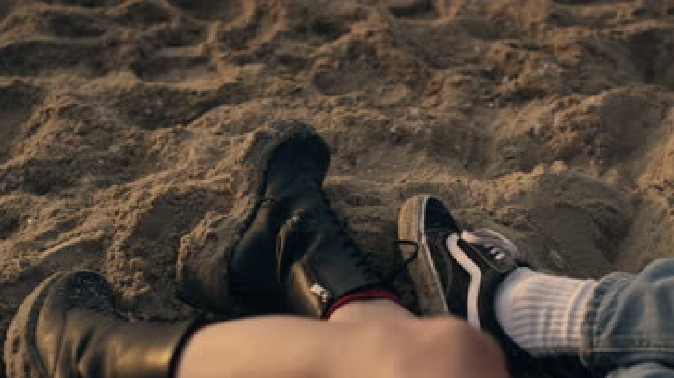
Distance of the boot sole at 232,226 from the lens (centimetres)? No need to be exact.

161 centimetres

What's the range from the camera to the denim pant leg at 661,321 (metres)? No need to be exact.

1.38 metres

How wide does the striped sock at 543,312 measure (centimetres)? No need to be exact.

10 centimetres

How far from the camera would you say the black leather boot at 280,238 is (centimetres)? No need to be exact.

157 centimetres

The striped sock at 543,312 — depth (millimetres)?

1461 millimetres

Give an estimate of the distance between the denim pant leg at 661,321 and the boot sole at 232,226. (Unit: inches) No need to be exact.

23 inches

